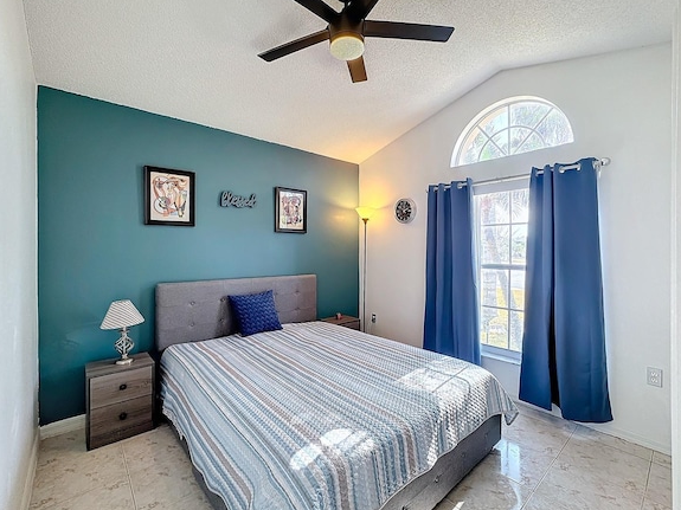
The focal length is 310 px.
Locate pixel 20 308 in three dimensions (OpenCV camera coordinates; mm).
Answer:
(-1644, 272, 1659)

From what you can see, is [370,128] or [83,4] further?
[370,128]

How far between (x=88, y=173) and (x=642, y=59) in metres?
4.22

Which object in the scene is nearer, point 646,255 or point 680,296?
point 680,296

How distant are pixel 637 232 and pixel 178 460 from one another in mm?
3567

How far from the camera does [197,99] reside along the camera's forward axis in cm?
263

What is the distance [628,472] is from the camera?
76.5 inches

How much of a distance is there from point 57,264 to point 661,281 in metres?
4.36

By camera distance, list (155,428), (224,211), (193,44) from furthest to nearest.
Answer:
(224,211), (155,428), (193,44)

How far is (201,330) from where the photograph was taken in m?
2.92

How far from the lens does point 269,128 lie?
3.19m

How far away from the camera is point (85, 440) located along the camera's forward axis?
230cm

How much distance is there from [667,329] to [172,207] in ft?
13.0

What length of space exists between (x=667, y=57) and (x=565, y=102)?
60 cm

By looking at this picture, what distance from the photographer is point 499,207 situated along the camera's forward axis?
3.02m

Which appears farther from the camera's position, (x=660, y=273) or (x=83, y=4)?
(x=660, y=273)

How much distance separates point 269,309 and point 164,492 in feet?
5.16

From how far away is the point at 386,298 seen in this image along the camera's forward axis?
13.2 ft

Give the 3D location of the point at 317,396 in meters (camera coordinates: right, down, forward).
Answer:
(-0.12, 0.78, 1.73)

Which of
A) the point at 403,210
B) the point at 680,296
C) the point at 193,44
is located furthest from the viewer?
the point at 403,210

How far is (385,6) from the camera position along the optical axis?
6.33 ft

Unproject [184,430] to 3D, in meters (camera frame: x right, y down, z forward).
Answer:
(-0.97, 1.09, 1.99)

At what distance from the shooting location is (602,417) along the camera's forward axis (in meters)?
2.33
